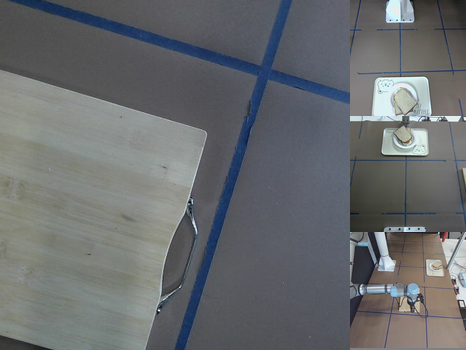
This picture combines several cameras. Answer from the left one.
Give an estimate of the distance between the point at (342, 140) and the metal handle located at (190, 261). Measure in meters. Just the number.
0.191
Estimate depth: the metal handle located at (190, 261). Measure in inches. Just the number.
13.0
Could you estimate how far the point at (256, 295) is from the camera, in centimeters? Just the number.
33.2
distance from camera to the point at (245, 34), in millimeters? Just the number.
320
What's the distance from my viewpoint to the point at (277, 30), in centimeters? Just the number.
31.9
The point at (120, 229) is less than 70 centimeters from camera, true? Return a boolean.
true
